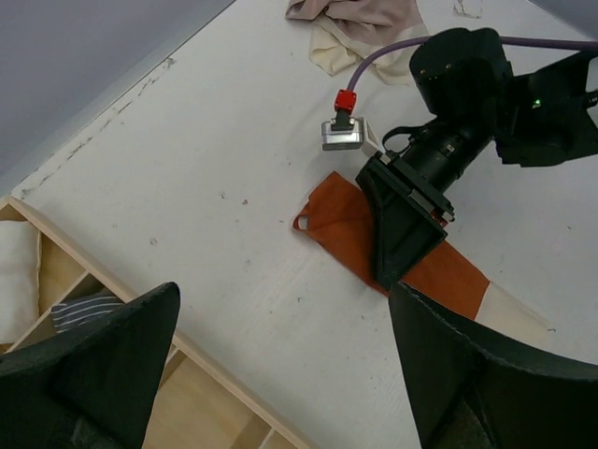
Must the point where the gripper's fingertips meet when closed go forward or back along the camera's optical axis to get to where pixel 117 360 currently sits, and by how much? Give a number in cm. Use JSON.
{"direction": "back", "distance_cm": 5.2}

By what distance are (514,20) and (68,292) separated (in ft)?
2.236

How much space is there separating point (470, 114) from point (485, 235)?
16.6 cm

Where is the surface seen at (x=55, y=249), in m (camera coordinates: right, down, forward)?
(-0.259, 0.022, 0.373)

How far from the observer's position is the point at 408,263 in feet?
1.136

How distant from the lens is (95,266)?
343mm

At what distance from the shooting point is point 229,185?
16.48 inches

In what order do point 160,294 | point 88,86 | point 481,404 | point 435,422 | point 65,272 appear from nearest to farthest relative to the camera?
point 481,404, point 435,422, point 160,294, point 65,272, point 88,86

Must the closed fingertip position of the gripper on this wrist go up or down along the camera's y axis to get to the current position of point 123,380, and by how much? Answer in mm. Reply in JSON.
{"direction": "down", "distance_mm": 18}

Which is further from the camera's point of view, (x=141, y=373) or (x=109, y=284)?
(x=109, y=284)

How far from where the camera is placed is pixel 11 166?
406 mm

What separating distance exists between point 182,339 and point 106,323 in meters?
0.258

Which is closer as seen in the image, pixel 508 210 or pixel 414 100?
pixel 508 210

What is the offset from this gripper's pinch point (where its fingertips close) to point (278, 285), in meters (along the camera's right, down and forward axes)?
(-0.020, 0.038, 0.241)

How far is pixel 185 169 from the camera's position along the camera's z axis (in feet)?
1.377

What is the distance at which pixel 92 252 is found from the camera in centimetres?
38.1

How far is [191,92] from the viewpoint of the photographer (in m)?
0.451

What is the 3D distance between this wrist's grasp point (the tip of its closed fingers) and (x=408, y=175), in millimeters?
223

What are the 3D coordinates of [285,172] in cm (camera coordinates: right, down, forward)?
(-2.3, -6.5, 43.0)

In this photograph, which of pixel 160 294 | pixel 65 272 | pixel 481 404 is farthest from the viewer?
pixel 65 272

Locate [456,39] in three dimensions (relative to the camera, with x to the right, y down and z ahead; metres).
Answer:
(0.125, -0.155, 0.299)

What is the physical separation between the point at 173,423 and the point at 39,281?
0.638 ft

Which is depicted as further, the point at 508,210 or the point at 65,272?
the point at 508,210

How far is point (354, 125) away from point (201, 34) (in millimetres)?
271

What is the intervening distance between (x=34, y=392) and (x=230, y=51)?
487mm

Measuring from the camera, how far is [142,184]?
40.9cm

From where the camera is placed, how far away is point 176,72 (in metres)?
0.458
